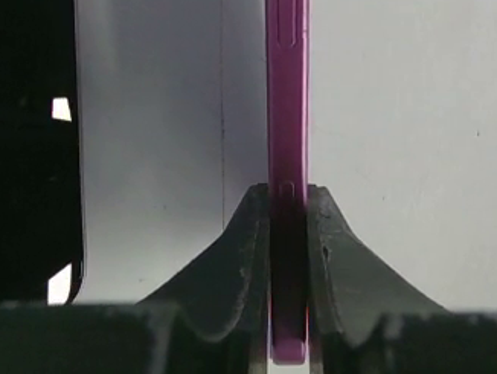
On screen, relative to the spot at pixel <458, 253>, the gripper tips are higher.
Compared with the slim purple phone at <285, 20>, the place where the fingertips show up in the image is lower.
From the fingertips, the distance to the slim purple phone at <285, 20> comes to 56 mm.
